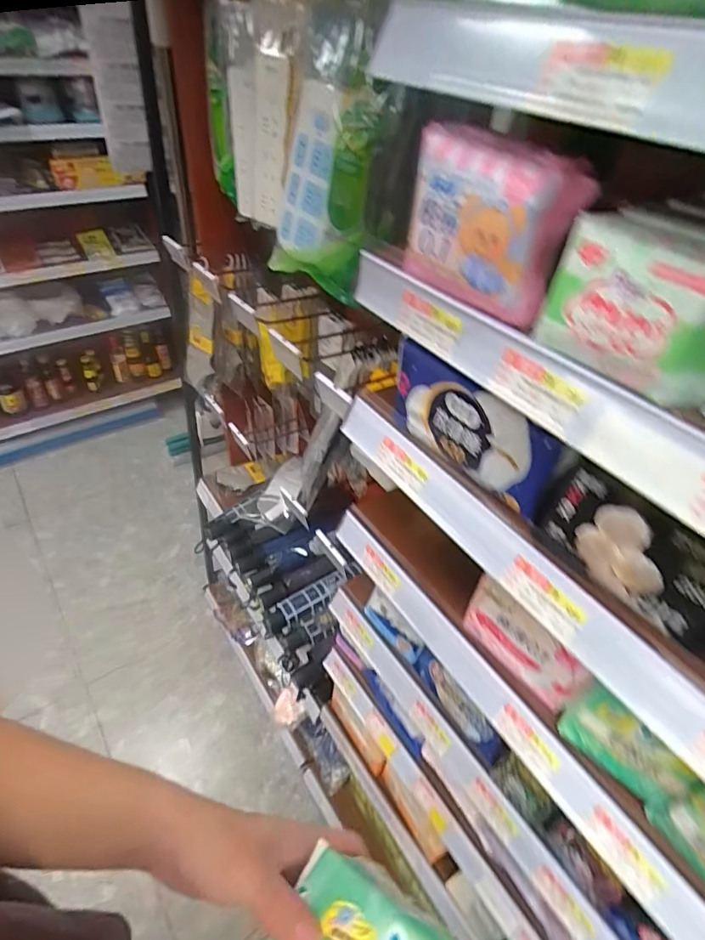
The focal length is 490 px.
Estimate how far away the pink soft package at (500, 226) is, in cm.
30.9
